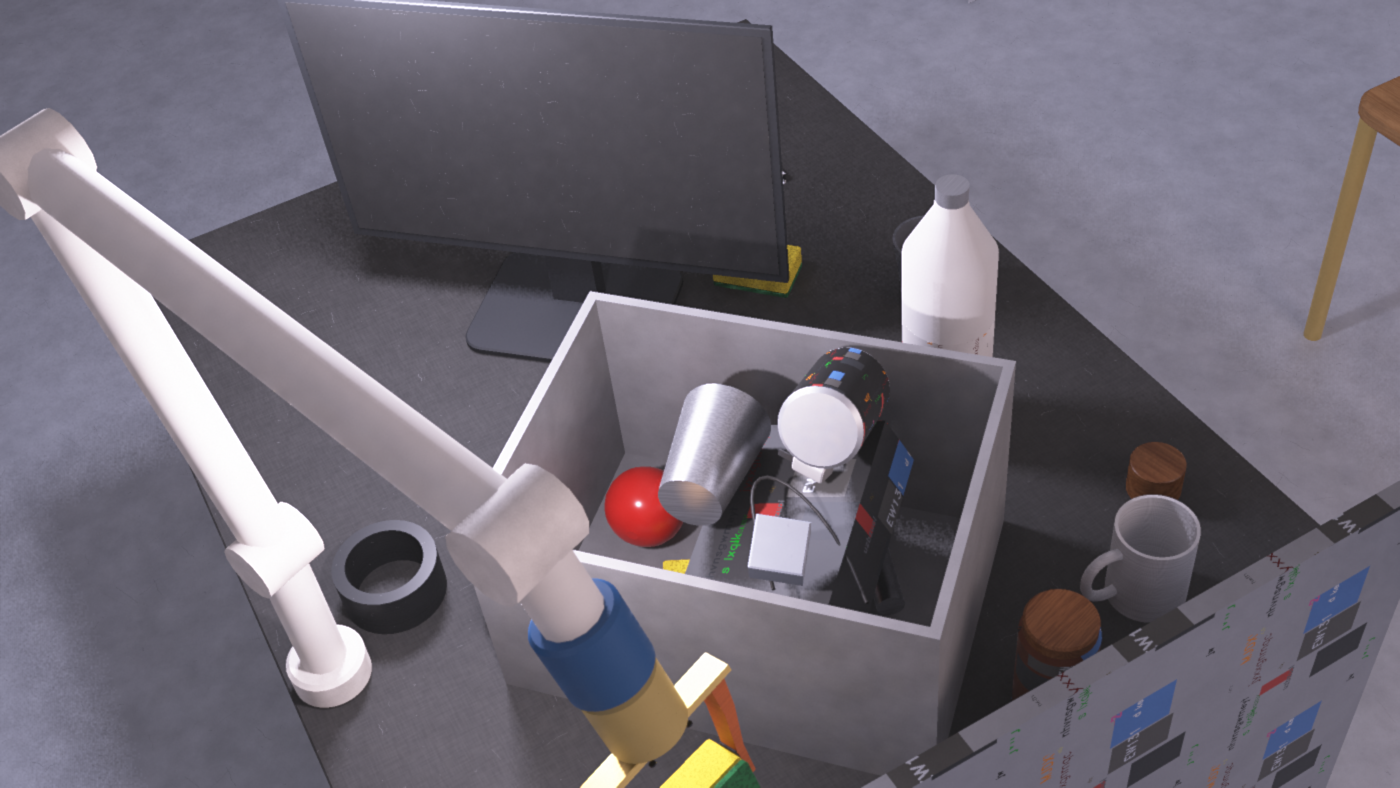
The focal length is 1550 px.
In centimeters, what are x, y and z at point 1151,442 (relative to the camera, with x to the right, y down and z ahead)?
(43.7, 4.7, 150.1)

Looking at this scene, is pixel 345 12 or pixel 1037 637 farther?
pixel 345 12

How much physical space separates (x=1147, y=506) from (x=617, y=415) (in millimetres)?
520

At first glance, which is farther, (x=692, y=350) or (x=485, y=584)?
(x=692, y=350)

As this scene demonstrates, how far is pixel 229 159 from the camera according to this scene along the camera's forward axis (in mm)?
3123

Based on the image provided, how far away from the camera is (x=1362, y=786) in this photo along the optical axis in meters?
1.964

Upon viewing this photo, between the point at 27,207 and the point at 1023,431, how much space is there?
958 millimetres

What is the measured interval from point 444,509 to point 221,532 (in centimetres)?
79.0

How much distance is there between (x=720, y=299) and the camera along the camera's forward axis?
5.766 feet

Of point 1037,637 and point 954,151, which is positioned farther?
point 954,151

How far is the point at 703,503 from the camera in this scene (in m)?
1.342

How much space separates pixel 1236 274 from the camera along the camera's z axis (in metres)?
2.625

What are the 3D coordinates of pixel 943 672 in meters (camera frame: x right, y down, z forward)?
(0.191, 0.219, 1.217)

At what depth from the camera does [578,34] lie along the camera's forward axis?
1.476m

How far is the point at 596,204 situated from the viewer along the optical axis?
1.630 m

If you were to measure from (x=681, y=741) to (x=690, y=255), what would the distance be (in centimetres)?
53.3

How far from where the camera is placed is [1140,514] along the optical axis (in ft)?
4.607
